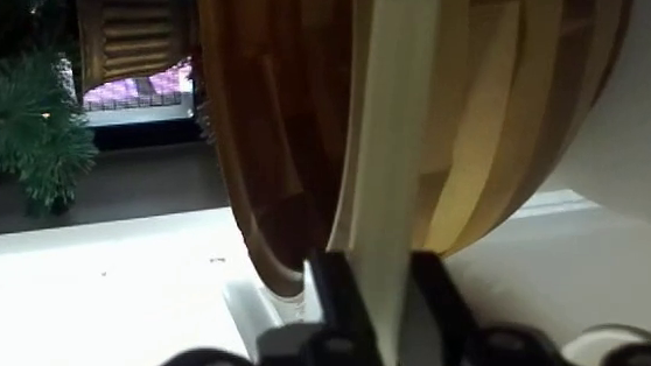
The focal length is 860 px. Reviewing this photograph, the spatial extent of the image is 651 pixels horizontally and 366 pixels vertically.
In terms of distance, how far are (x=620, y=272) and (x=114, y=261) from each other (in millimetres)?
642

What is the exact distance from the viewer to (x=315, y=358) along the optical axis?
0.125 meters

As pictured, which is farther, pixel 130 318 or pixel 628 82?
pixel 130 318

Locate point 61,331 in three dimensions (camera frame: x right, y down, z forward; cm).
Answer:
(-27.4, 15.4, 85.7)

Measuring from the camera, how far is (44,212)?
93.3cm

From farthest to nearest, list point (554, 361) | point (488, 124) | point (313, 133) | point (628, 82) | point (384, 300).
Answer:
point (313, 133)
point (628, 82)
point (488, 124)
point (384, 300)
point (554, 361)

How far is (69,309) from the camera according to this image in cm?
88.6

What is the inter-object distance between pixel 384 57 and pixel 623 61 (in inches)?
10.55

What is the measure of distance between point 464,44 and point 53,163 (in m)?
0.637

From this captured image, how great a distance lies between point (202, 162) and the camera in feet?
3.440

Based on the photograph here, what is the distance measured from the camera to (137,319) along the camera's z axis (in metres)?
0.880

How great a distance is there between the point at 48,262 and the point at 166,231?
0.443ft

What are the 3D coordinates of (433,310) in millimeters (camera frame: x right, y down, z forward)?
(18, 22, 146)

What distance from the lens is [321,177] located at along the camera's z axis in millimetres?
509

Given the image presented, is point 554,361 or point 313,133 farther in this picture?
point 313,133

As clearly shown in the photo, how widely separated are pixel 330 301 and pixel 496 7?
0.183 metres

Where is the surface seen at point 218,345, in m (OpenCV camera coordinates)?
(-0.109, 0.166, 0.858)

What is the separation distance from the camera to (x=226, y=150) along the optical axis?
52.1 cm

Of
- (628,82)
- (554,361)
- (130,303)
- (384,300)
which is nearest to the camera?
(554,361)

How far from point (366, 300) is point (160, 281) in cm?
80.0

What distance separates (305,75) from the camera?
21.68 inches

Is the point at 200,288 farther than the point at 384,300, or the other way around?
the point at 200,288

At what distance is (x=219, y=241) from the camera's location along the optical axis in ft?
3.171
